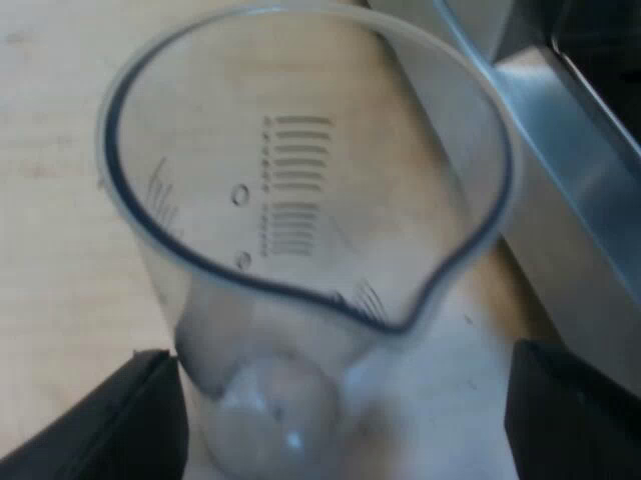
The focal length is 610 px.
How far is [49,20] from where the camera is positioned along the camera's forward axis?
25.4 cm

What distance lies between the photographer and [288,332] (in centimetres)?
18.1

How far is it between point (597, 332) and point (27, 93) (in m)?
0.211

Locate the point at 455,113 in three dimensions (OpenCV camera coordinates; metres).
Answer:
(0.044, -0.049, 0.210)

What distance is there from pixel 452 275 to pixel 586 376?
0.104m

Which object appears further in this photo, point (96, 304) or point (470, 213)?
point (470, 213)

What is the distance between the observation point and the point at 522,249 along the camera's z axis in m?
0.185

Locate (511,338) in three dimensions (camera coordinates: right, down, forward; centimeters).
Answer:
(5.8, 2.6, 19.3)

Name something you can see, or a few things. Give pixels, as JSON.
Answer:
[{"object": "measuring glass", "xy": [300, 200]}]

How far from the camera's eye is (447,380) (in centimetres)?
18.2

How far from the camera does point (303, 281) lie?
19.6 centimetres

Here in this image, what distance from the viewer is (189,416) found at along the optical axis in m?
0.167

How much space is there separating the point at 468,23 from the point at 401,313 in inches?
3.76

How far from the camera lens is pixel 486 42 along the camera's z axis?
7.44 inches

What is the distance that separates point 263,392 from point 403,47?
0.145 m

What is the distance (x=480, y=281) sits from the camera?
8.02 inches

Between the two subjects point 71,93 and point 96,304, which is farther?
point 71,93

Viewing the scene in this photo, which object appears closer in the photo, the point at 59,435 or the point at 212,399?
the point at 59,435
